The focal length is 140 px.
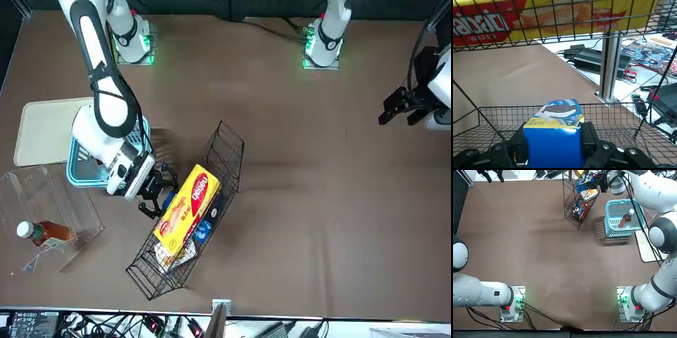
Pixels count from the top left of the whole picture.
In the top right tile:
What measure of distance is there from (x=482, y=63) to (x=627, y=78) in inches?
32.77

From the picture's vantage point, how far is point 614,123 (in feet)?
1.401

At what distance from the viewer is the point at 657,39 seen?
0.825 m

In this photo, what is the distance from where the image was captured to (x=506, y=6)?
0.091 meters

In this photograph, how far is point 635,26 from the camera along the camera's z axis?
4.14 inches

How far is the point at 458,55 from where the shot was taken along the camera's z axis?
3.140 ft

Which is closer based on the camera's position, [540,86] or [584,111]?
[584,111]

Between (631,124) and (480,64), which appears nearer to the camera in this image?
(631,124)

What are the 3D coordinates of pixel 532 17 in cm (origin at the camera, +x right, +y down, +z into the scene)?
(-2.4, -4.9, 9.7)

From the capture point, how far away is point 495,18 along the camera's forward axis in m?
0.098

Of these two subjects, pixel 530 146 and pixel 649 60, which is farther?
pixel 649 60

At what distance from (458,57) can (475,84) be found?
0.429 meters

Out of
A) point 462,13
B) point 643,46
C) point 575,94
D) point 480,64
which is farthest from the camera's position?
point 480,64

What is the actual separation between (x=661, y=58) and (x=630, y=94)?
11.80 inches

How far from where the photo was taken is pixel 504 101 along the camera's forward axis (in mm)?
565

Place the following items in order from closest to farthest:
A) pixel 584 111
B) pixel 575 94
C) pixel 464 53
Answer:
pixel 584 111 → pixel 575 94 → pixel 464 53

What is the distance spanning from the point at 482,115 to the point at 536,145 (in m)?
0.294

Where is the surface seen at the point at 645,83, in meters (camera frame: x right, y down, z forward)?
(0.334, -0.010, 0.564)

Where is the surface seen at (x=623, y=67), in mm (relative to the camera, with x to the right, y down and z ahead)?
(243, -74, 567)

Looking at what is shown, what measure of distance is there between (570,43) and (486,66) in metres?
0.547

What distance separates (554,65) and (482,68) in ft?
1.407

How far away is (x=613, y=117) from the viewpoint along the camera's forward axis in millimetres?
454

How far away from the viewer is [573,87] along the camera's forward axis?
585 mm
